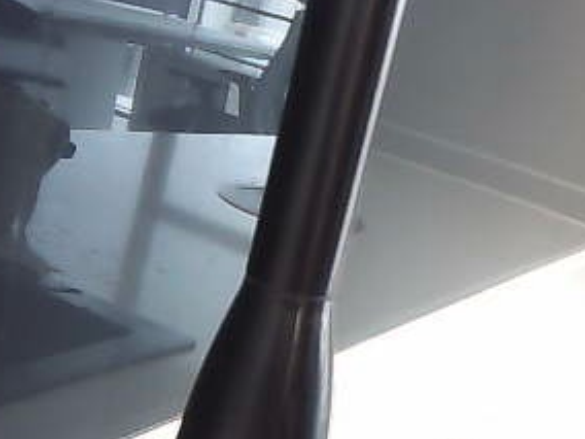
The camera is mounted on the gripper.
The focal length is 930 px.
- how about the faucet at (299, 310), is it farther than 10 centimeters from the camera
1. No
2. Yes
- 2. Yes
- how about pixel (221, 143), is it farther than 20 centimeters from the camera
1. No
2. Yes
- 2. Yes
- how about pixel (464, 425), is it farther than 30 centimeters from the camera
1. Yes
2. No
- 1. Yes
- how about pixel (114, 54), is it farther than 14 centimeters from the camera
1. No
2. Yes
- 2. Yes
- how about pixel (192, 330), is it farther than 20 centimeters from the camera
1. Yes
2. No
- 1. Yes
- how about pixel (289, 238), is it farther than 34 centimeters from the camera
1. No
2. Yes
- 1. No
